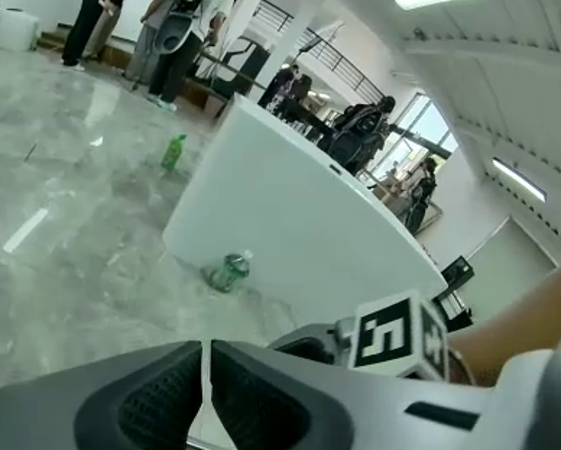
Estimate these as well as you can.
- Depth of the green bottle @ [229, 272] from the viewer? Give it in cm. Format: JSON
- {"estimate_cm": 75.3}
